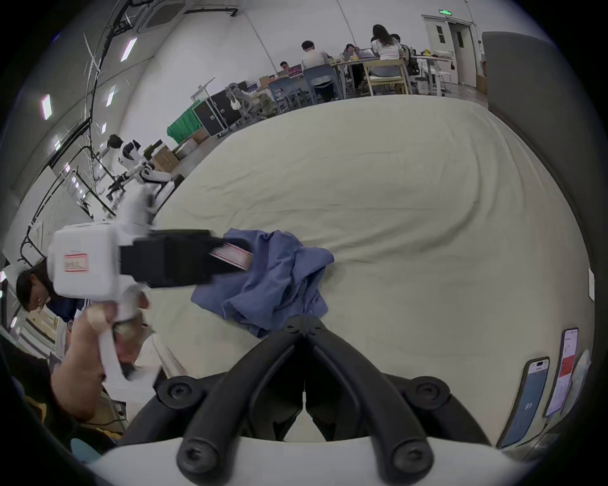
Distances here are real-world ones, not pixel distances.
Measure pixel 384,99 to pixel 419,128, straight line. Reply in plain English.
Looks like 50.3 centimetres.

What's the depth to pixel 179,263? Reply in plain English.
Around 11.8 centimetres.

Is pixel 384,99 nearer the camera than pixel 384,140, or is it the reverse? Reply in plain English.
I'd say pixel 384,140.

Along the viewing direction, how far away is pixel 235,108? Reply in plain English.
About 293.5 centimetres.

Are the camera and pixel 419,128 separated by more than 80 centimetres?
no

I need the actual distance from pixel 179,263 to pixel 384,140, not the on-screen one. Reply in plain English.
Straight line: 58.9 centimetres.

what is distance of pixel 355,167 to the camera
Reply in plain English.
42.8 centimetres, roughly.

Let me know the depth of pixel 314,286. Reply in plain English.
Its depth is about 27.5 centimetres.

